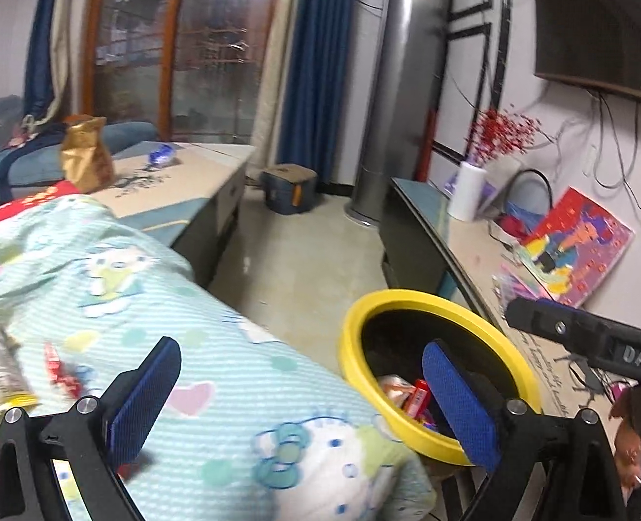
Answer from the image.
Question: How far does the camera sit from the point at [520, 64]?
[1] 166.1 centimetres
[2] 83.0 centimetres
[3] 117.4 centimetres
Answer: 2

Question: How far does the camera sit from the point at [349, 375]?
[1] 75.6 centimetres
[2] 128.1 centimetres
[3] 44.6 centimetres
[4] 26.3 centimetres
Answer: 4

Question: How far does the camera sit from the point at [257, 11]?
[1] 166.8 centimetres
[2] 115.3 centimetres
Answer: 1

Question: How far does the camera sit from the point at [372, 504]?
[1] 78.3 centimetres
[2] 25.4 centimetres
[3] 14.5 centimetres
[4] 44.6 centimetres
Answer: 3

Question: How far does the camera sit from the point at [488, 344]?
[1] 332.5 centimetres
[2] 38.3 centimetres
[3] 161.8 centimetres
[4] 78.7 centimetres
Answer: 2

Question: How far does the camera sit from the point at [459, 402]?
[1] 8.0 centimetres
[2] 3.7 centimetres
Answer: 1

